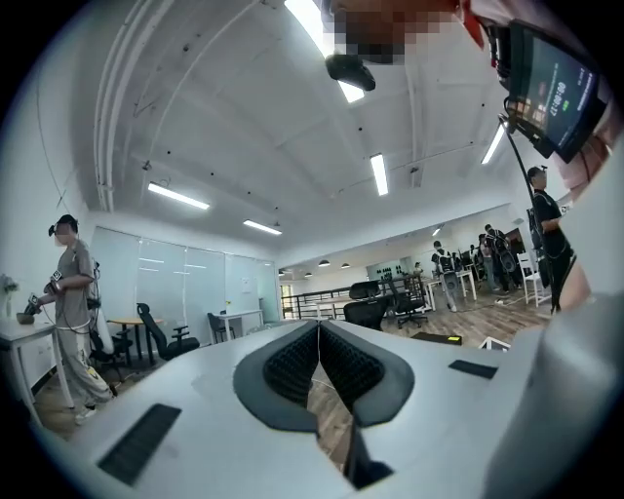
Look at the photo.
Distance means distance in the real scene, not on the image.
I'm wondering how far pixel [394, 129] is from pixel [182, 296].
557 cm

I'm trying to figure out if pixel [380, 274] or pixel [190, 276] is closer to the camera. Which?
pixel [190, 276]

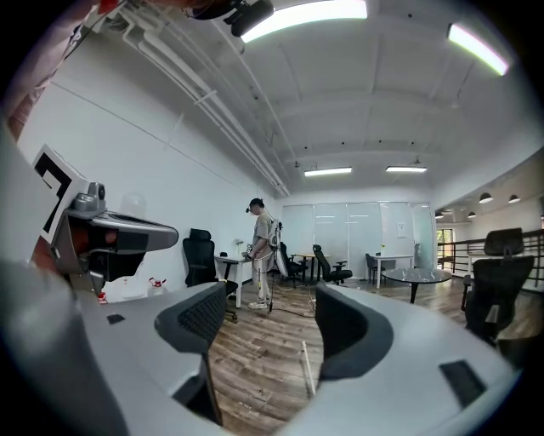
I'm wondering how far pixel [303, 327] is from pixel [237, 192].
261 cm

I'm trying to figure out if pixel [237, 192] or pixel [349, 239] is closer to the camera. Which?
pixel [237, 192]

